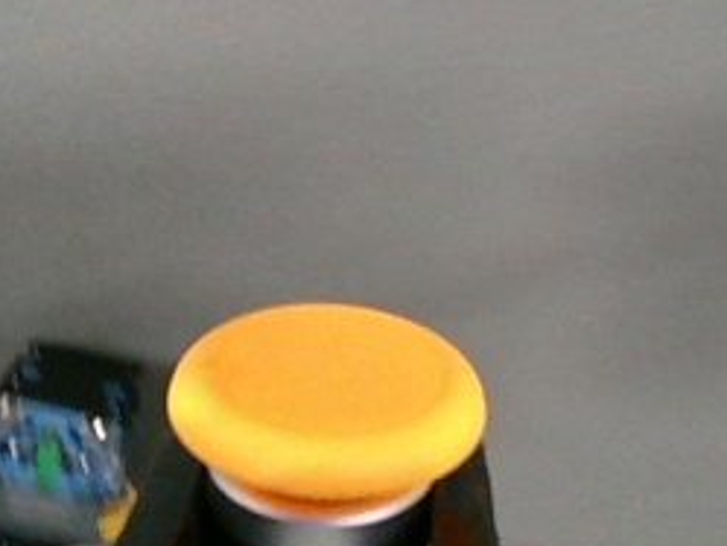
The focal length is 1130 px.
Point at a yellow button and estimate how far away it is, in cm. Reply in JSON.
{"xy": [328, 407], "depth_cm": 14.4}
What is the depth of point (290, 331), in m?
0.162
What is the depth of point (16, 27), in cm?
27.7
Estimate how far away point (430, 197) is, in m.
0.286
